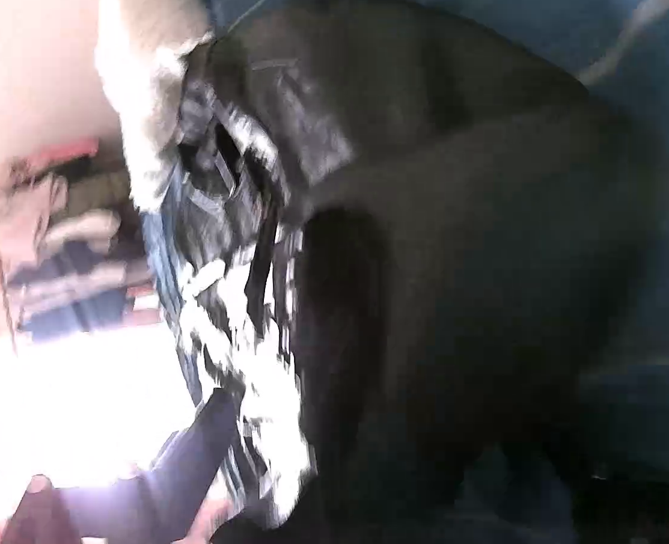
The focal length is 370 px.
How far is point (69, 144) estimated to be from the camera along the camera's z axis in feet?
4.992

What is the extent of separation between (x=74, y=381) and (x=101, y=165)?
1156 mm

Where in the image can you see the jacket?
(458, 245)

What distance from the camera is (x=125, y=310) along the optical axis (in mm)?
1681

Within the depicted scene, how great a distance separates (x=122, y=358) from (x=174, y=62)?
1.878 m

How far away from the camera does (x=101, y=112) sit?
1.400 meters

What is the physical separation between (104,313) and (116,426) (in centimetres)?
62.7

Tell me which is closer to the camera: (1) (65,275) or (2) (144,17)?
(2) (144,17)

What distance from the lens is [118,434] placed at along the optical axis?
5.409ft

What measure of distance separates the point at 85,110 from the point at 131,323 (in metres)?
1.071

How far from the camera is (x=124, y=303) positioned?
1659 mm

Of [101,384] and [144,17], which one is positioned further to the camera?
[101,384]

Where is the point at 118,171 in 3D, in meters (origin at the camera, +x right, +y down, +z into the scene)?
(-1.089, -0.505, 1.591)

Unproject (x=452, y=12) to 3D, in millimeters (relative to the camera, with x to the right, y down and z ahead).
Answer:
(39, -92, 102)

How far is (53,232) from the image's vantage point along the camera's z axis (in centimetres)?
140.5

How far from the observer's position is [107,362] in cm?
166.0

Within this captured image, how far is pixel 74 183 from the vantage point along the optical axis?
1.491m
